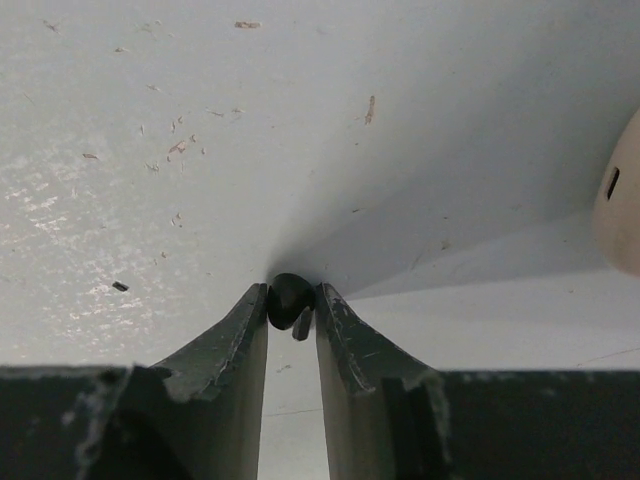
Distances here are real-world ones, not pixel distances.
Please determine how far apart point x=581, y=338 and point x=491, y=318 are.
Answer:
About 33 millimeters.
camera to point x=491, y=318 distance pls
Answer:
About 152 millimeters.
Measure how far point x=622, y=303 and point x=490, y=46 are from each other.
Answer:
About 97 millimeters.
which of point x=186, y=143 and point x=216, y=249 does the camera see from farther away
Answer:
Point x=216, y=249.
